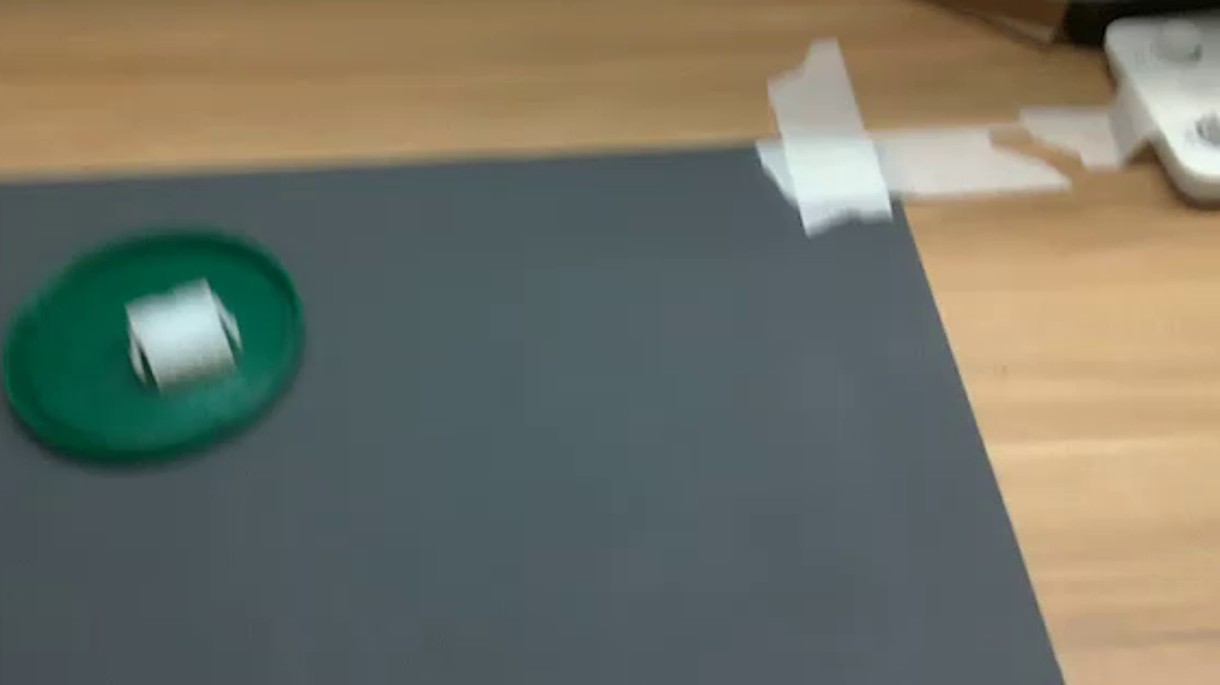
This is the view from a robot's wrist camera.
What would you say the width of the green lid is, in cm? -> 8.7
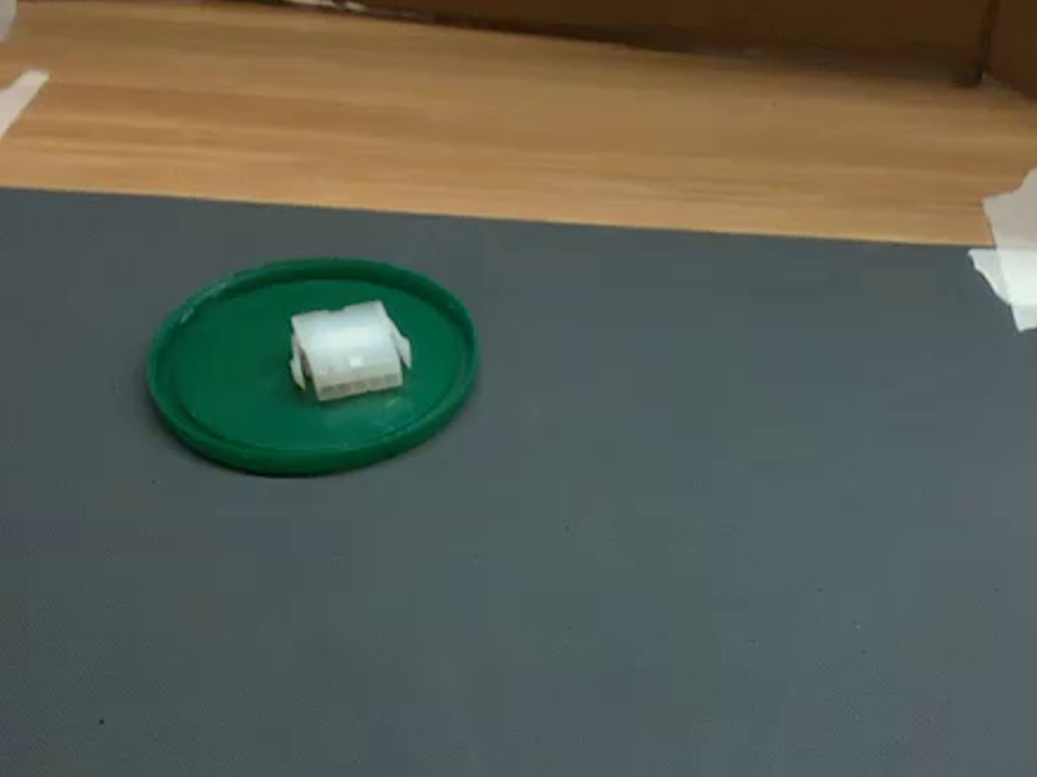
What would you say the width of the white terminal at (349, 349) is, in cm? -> 3.1
